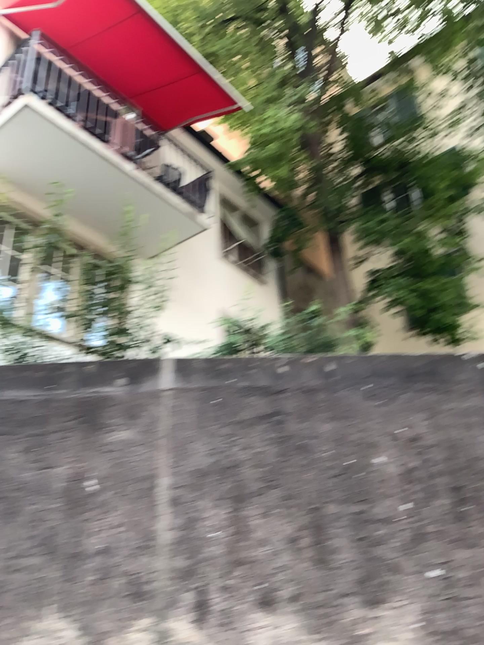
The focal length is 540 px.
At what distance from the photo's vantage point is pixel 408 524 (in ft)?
6.85

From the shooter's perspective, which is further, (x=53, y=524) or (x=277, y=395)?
(x=277, y=395)

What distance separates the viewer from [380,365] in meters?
2.41

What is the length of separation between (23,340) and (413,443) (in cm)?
330

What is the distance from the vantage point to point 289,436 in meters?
2.23

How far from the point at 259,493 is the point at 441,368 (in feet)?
3.26

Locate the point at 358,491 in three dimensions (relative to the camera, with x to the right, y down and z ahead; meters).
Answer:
(0.45, 0.67, 2.14)

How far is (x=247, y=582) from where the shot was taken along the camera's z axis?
76.2 inches

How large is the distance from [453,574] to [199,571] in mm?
944

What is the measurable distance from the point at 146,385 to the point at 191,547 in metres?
0.66

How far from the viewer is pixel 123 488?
207cm

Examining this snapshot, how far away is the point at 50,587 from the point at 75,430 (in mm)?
562

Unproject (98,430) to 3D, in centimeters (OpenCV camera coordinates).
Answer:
(-58, 44, 217)

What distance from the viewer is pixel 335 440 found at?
7.33 feet

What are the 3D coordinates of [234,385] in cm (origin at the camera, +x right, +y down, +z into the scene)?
(-4, 28, 230)

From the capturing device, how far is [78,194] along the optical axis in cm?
491

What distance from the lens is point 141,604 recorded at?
6.15 feet

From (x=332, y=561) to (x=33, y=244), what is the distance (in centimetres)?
385

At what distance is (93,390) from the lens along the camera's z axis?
7.38 feet
